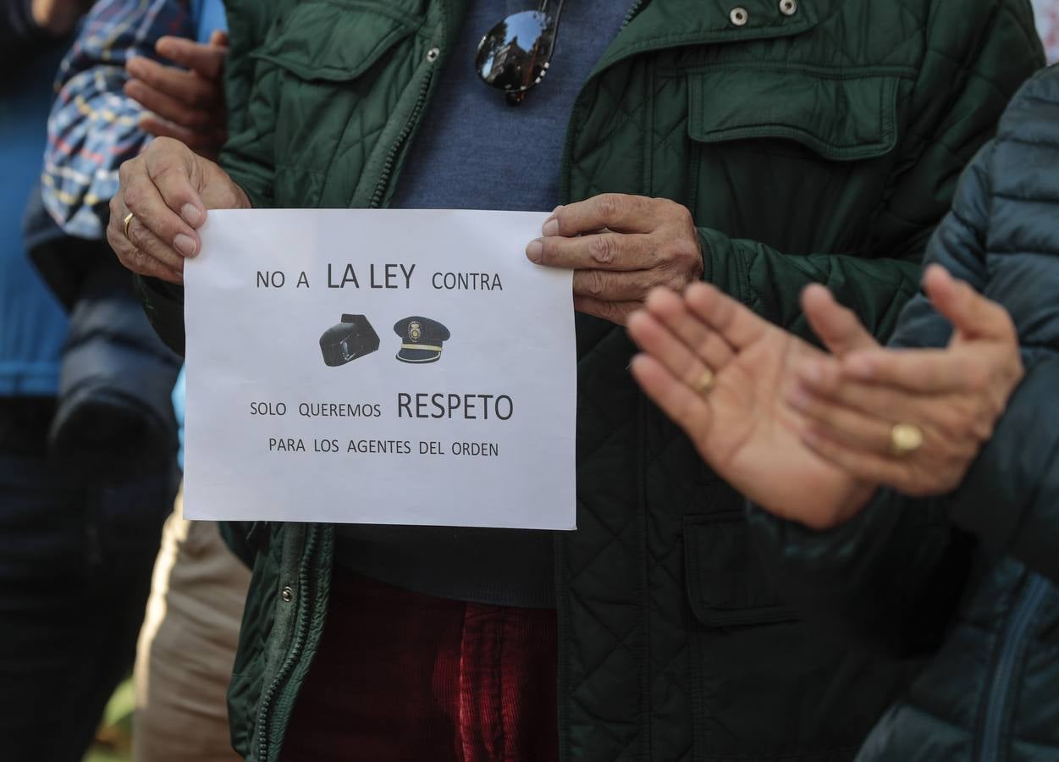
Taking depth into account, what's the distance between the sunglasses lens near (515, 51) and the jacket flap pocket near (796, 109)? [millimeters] around 208 millimeters
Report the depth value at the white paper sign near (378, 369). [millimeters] around 1288 millimeters
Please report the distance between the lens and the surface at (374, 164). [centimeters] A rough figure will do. around 136 centimeters
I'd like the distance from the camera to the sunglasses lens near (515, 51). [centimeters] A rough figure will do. around 134 centimeters
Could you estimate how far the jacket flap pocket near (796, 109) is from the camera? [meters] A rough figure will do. around 1.31 meters
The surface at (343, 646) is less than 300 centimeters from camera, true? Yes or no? yes
